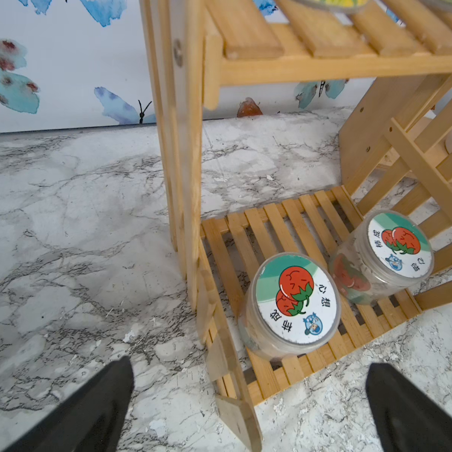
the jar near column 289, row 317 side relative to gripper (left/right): right
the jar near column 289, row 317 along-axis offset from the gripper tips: 97 millimetres
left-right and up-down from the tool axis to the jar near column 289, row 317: right by 34 millimetres, down by 70 millimetres
